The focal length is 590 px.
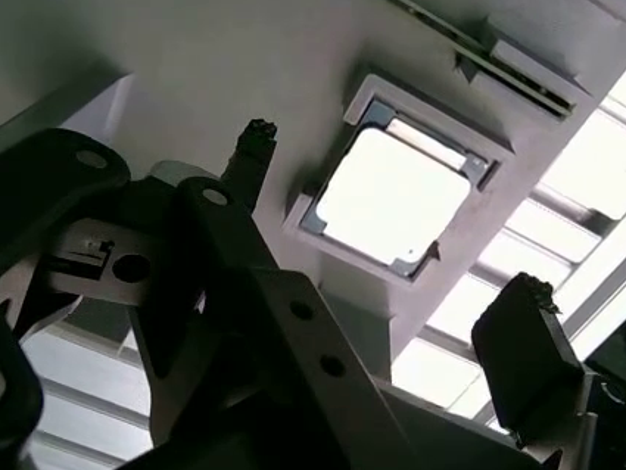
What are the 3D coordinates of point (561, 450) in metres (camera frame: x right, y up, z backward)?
(0.046, -0.040, -0.104)

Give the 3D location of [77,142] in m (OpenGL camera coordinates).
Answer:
(-0.041, 0.016, -0.105)

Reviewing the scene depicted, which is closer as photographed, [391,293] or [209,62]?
[209,62]

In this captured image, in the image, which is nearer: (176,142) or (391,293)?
(176,142)

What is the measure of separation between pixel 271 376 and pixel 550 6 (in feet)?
0.508

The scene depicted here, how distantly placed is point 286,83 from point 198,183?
0.316ft

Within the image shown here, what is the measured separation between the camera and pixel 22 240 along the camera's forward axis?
81 millimetres

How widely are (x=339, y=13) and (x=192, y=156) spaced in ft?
0.237

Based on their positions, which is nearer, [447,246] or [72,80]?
[72,80]

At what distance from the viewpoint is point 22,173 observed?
9.3 cm

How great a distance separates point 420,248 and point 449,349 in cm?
7.5

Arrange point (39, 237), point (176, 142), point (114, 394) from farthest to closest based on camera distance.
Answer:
point (114, 394), point (176, 142), point (39, 237)

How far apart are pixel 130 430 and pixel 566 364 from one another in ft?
0.811

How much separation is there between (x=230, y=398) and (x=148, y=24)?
0.472 feet

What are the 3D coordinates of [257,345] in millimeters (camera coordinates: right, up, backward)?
(-8, -16, -84)

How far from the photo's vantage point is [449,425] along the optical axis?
0.283 feet

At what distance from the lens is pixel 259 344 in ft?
0.273

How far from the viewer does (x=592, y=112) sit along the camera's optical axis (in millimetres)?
192

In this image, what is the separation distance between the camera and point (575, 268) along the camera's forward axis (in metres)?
0.234

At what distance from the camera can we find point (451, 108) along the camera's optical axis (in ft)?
0.643

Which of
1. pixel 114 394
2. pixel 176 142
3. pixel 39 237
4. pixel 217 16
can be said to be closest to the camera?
pixel 39 237

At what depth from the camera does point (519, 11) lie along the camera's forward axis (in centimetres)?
18.0

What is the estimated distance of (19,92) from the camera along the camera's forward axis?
0.209m
